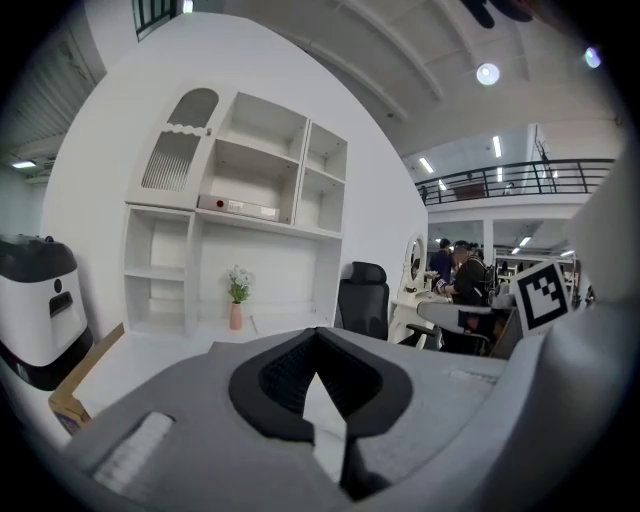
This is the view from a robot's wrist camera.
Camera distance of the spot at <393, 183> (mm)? Maybe 1539mm.
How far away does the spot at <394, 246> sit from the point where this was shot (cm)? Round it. Roughly 155cm.
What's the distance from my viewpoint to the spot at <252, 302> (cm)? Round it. Approximately 82cm.
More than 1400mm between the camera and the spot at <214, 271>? no
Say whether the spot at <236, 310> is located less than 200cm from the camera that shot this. yes
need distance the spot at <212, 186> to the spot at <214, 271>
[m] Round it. Around 0.46m, point to point.
